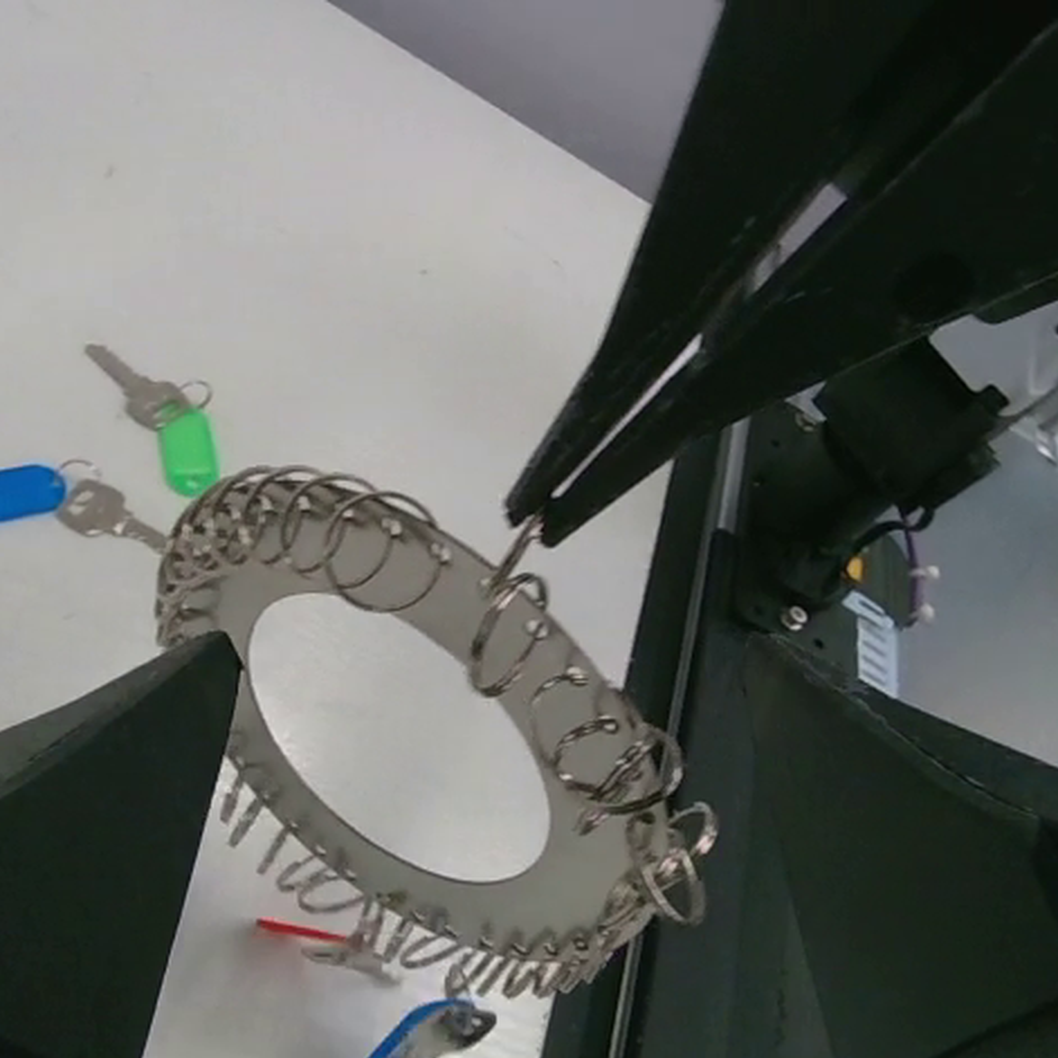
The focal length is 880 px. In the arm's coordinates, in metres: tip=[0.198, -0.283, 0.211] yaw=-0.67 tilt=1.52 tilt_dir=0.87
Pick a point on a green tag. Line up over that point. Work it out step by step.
Green tag: pixel (187, 443)
Going straight down, the gripper lands at: (244, 920)
Offset right in the picture ~ -0.058 m
Offset up in the picture ~ 0.192 m
Picture right, in the arm's axes = (cos(yaw), sin(yaw)) = (cos(-0.67), sin(-0.67)) = (0.784, -0.621)
Picture up, in the arm's axes = (-sin(yaw), cos(yaw)) = (0.621, 0.784)
Move = offset right * picture right + offset up * picture up = -0.058 * (0.784, -0.621) + 0.192 * (0.621, 0.784) = (0.074, 0.187) m
Goal = tip + move = (0.198, -0.283) + (0.074, 0.187) = (0.272, -0.096) m
Distance to move = sqrt(0.074**2 + 0.187**2) = 0.201 m
Lined up before moving (within 0.02 m)? 0.201 >= 0.02, so no
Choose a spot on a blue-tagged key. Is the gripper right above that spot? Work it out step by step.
Blue-tagged key: pixel (3, 495)
Going straight down, the gripper lands at: (244, 920)
Offset right in the picture ~ -0.117 m
Offset up in the picture ~ 0.142 m
Picture right, in the arm's axes = (cos(yaw), sin(yaw)) = (cos(-0.67), sin(-0.67)) = (0.784, -0.621)
Picture up, in the arm's axes = (-sin(yaw), cos(yaw)) = (0.621, 0.784)
Move = offset right * picture right + offset up * picture up = -0.117 * (0.784, -0.621) + 0.142 * (0.621, 0.784) = (-0.004, 0.184) m
Goal = tip + move = (0.198, -0.283) + (-0.004, 0.184) = (0.194, -0.099) m
Distance to move = sqrt((-0.004)**2 + 0.184**2) = 0.184 m
Lined up (within 0.02 m)? 0.184 >= 0.02, so no
